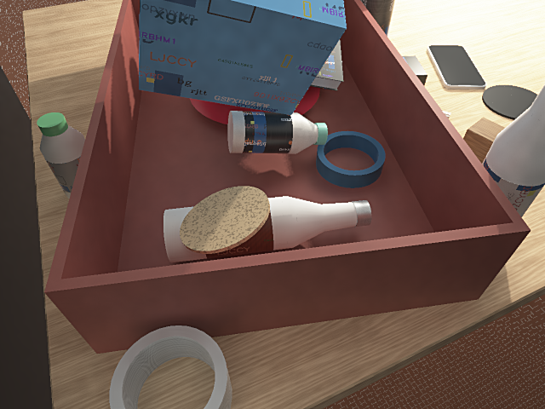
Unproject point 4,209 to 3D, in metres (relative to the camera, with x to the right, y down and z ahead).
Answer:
(-0.479, 0.008, 0.710)

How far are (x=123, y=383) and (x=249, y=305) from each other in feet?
0.398

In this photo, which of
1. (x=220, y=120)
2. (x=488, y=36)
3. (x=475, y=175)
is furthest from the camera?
(x=488, y=36)

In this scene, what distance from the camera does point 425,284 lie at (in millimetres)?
385

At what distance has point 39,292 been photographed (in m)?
0.741

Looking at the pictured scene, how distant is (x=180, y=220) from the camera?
42.5cm

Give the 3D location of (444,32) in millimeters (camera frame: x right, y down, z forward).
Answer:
(368, -368, 853)

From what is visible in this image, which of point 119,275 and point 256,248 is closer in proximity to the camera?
point 119,275

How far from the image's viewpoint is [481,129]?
55.7 cm

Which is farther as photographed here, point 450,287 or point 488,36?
point 488,36

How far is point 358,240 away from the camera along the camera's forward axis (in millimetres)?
480

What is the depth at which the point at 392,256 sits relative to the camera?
0.339 metres

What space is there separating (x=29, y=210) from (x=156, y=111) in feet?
1.341

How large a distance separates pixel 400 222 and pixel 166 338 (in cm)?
30.8

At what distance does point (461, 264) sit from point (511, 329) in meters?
1.174

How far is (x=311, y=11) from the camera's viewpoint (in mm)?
382

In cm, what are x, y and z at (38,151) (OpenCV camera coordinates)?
(-35.3, -8.0, 60.0)

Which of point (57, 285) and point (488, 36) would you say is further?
point (488, 36)

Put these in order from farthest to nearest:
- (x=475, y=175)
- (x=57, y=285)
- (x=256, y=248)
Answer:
(x=256, y=248) → (x=475, y=175) → (x=57, y=285)

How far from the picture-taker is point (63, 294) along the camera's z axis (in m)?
0.309

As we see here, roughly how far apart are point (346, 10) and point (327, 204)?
17.45 inches

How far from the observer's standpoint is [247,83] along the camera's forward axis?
463 mm

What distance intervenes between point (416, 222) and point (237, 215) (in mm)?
239
